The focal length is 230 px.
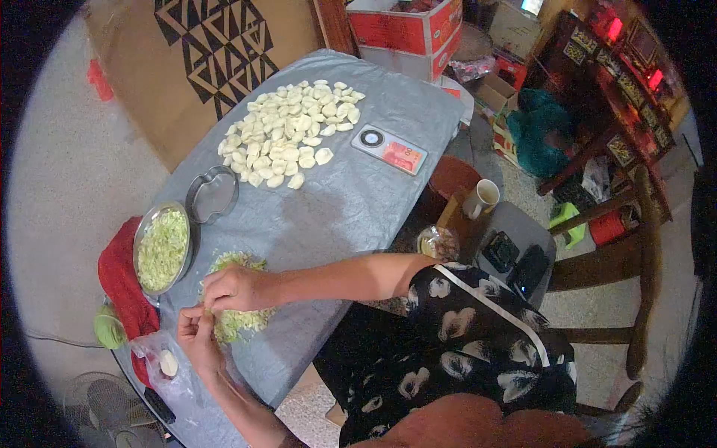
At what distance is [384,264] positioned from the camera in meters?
0.357

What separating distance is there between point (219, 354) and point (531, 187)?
72.45 inches

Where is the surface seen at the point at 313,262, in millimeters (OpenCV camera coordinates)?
(-82, 72, 405)

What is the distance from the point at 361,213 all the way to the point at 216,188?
1.156ft

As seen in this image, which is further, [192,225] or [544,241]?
[544,241]

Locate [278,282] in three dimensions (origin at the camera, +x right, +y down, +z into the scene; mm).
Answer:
(-119, 88, 316)

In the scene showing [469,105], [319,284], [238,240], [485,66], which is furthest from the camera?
[485,66]

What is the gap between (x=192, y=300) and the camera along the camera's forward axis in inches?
14.45

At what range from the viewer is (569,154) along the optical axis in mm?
1208

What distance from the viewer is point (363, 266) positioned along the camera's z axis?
351 mm

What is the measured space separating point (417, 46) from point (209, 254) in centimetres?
96.7

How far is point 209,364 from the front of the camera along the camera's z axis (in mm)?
249

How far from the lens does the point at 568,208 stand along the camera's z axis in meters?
1.110

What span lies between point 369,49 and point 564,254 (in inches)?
70.01

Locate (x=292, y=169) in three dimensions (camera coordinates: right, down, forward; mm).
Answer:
(-142, -113, 468)

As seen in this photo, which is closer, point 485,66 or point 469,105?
point 469,105

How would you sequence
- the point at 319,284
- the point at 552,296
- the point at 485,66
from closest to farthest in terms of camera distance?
the point at 319,284, the point at 485,66, the point at 552,296

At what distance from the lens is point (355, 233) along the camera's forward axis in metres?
0.428

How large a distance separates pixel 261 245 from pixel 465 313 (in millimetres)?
367

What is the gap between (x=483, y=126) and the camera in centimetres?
138.6

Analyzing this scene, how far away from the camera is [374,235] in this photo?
0.427 meters

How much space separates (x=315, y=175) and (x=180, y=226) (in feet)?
1.084
